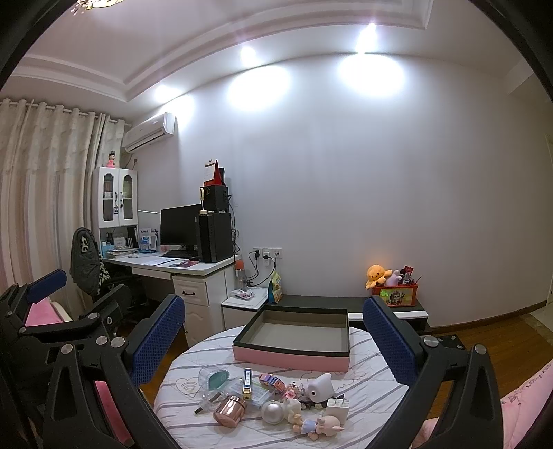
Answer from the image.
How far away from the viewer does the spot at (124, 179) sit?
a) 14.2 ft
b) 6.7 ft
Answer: b
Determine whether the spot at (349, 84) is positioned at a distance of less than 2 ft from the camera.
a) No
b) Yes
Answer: a
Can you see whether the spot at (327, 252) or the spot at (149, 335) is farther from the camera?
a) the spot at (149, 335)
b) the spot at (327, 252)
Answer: b
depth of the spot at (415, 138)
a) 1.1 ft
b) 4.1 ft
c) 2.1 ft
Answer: b
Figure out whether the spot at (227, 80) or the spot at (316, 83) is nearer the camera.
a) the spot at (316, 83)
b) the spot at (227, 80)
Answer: a
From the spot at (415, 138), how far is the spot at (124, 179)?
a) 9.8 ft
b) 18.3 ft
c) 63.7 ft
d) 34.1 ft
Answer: a
